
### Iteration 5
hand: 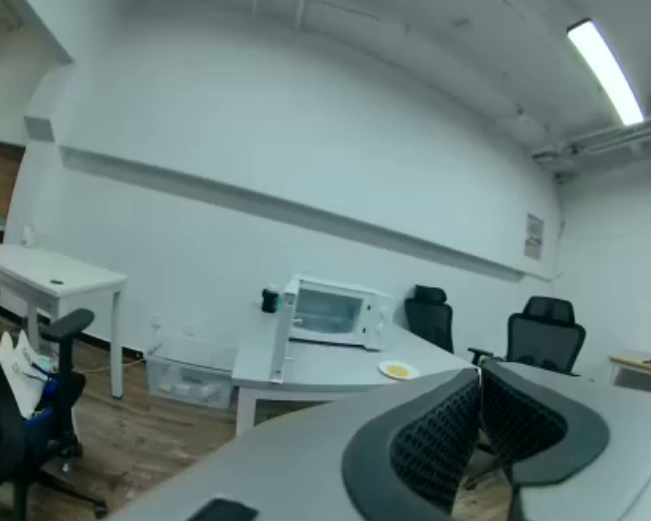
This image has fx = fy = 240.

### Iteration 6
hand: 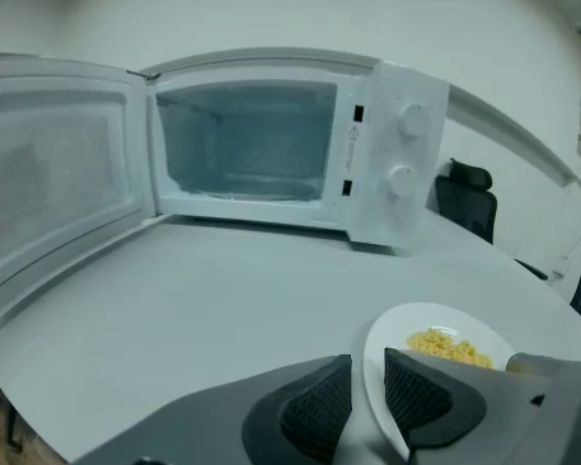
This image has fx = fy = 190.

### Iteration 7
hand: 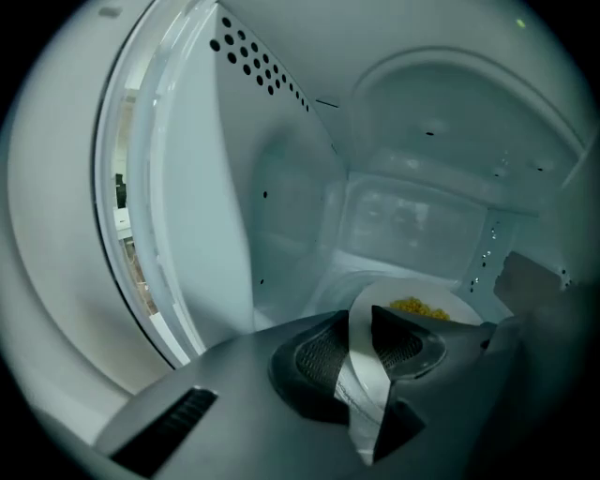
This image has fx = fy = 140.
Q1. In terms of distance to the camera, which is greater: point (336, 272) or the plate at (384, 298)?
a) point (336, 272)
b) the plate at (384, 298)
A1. a) point (336, 272)

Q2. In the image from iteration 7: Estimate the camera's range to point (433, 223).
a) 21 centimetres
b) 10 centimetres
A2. a) 21 centimetres

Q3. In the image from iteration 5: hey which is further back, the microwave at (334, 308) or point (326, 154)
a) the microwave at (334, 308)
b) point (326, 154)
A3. b) point (326, 154)

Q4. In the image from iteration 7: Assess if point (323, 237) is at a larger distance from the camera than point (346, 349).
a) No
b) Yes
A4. b) Yes

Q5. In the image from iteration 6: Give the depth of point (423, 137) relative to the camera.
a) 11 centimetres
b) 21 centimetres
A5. b) 21 centimetres

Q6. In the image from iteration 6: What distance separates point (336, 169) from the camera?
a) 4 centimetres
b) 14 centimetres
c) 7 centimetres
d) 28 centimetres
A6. d) 28 centimetres

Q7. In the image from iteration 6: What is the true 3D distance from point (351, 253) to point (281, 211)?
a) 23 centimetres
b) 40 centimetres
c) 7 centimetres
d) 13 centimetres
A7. d) 13 centimetres

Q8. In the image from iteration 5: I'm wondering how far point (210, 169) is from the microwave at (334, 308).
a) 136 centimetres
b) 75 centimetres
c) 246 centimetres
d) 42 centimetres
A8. a) 136 centimetres

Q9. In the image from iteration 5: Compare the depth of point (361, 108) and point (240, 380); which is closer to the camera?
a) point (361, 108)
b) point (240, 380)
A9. b) point (240, 380)

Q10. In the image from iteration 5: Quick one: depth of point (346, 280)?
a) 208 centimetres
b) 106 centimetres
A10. a) 208 centimetres

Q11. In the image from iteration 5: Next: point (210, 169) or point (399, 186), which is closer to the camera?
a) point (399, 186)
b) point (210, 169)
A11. b) point (210, 169)

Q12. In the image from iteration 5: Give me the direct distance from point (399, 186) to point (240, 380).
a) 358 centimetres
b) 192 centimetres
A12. b) 192 centimetres

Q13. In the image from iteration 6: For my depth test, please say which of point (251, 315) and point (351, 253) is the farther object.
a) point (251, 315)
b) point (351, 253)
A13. b) point (351, 253)

